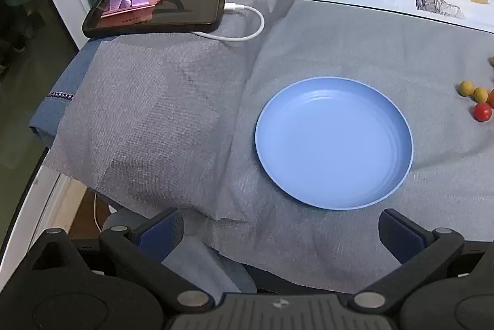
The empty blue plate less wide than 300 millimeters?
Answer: yep
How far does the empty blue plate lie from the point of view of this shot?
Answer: 379 millimeters
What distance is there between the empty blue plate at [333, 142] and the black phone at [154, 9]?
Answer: 267 millimeters
